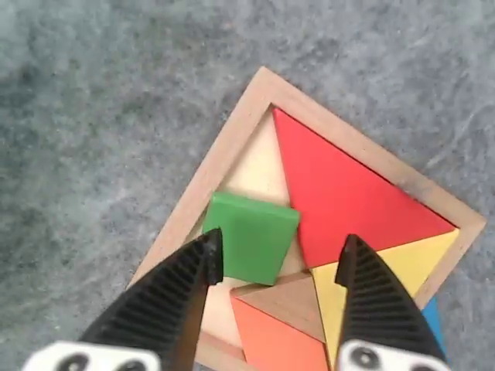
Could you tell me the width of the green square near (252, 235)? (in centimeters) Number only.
3.6
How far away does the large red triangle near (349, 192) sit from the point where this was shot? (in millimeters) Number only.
144
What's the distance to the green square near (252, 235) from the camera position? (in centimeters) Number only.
14.0
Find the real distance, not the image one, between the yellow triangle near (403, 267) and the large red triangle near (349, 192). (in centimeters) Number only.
4.3
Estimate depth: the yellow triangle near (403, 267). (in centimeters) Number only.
15.4
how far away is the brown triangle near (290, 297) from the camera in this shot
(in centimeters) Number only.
15.0
